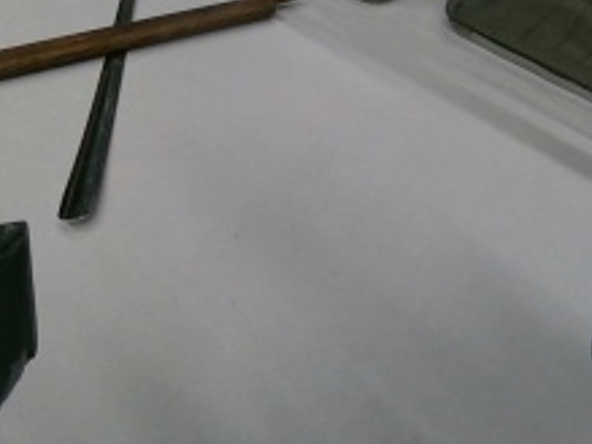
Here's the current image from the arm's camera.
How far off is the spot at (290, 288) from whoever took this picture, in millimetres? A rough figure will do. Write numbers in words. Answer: one hundred fifty-two millimetres
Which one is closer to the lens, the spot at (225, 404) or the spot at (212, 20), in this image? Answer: the spot at (225, 404)
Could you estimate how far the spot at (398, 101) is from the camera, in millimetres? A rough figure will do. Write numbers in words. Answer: one hundred ninety-two millimetres
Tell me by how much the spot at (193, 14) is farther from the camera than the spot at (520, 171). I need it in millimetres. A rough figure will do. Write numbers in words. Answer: thirty-six millimetres
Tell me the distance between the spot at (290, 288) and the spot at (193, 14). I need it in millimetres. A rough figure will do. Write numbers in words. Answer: one hundred sixteen millimetres
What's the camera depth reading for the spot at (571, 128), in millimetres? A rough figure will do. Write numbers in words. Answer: one hundred eighty-five millimetres
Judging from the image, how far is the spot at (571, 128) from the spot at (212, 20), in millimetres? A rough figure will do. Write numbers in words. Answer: one hundred twenty-six millimetres
